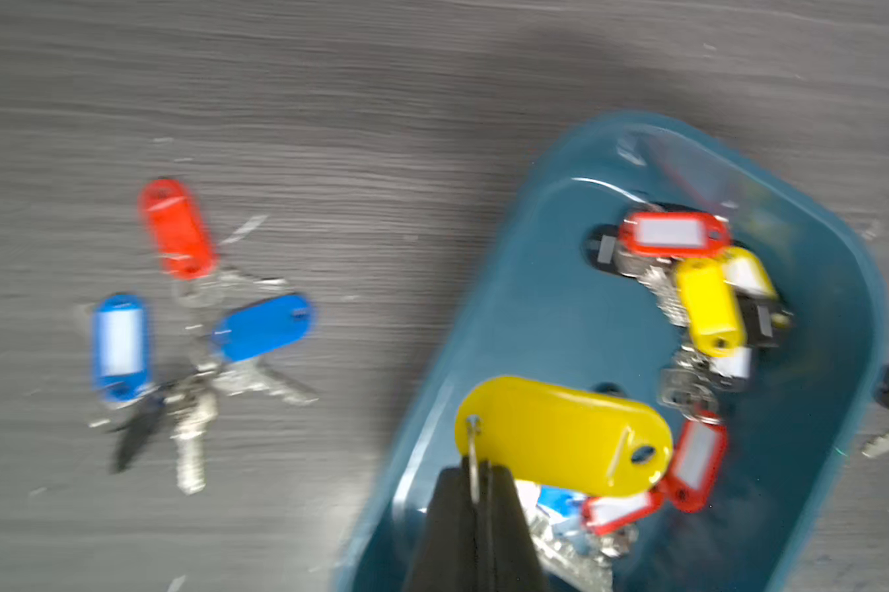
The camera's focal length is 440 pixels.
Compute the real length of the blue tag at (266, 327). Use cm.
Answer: It comes to about 4.9 cm.
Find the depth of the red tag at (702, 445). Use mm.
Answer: I'd say 226 mm.
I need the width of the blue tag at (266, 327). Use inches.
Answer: 0.9 in or so.
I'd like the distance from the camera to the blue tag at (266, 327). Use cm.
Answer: Maybe 22.2 cm.
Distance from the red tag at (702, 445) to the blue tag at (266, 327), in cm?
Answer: Approximately 22.8 cm.
